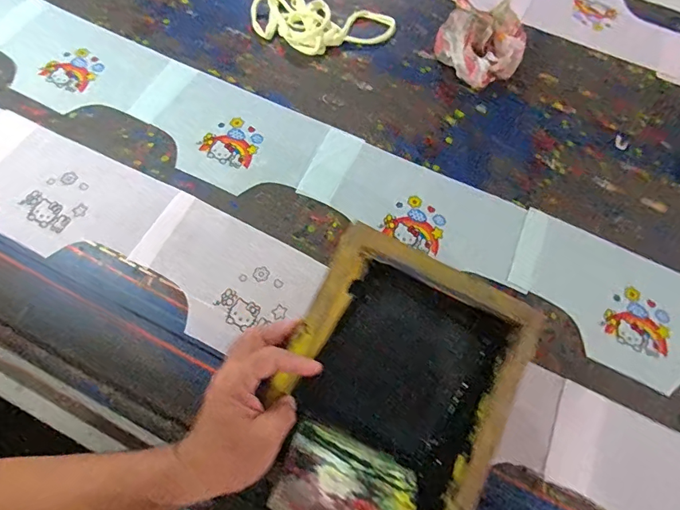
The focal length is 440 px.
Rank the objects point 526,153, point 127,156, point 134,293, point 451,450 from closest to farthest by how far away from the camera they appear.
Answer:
point 451,450 < point 134,293 < point 127,156 < point 526,153

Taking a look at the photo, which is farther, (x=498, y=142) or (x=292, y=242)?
(x=498, y=142)

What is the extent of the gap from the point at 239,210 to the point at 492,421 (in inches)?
14.87

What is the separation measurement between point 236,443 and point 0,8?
794 mm

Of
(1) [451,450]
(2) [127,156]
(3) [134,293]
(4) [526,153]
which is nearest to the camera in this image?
(1) [451,450]

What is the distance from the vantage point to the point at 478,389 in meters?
0.48

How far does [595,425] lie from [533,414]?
65 millimetres

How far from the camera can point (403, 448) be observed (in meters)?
0.47

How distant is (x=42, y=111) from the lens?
60.6cm

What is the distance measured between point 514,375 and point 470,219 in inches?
8.61

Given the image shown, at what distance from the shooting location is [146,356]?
0.51 meters

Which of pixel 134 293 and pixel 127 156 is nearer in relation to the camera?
pixel 134 293

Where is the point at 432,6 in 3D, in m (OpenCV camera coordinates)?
(0.159, -0.430, 0.760)

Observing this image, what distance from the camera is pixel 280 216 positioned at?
22.39 inches

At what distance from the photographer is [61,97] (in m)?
0.61

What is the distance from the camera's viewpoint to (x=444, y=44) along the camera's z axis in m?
0.69

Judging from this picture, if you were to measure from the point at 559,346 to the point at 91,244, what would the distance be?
58.2 centimetres

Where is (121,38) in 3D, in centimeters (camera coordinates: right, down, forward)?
(-34.6, -34.1, 67.2)

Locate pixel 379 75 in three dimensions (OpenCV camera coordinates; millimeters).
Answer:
(62, -283, 695)

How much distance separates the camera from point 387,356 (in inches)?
19.70

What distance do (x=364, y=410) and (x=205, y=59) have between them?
0.56 meters

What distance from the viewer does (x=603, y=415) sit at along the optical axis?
0.52 metres

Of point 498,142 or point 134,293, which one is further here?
point 498,142
